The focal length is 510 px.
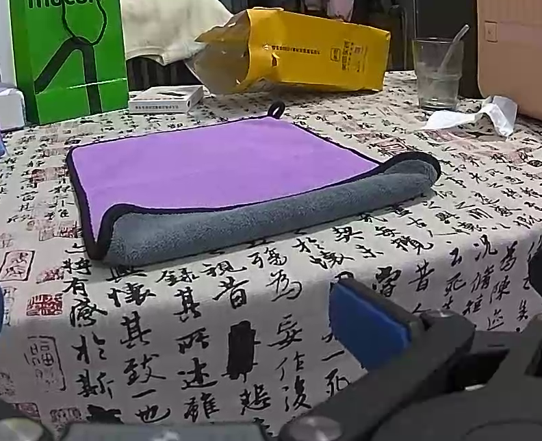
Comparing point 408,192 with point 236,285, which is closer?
point 236,285

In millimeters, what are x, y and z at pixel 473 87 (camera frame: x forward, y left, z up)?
(857, -376, 224)

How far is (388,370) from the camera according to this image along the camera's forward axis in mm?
81

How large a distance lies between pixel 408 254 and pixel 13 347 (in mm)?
264

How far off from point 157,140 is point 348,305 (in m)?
0.53

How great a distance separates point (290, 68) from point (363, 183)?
423 mm

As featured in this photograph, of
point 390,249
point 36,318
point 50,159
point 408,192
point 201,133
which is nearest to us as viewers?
point 36,318

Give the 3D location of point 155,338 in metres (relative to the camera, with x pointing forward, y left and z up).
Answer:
(0.300, 0.068, -0.073)

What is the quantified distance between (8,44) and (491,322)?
6.758 feet

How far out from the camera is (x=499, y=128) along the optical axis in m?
0.62

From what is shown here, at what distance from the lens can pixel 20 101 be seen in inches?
27.97

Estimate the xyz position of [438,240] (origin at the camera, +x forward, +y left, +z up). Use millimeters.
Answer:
(366, -125, -17)

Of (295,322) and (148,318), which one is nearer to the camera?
(148,318)

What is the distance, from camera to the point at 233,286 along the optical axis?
1.031 feet

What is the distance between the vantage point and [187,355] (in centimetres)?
31.2

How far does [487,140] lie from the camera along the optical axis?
609 millimetres

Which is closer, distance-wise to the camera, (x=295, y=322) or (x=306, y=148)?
(x=295, y=322)

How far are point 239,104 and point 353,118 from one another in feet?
0.72

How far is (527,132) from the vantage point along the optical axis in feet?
2.06

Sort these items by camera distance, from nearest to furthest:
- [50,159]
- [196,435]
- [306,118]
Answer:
1. [196,435]
2. [50,159]
3. [306,118]

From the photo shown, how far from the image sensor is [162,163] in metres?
0.54

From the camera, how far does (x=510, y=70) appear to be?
69.4 cm

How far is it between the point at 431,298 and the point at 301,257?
0.10 m
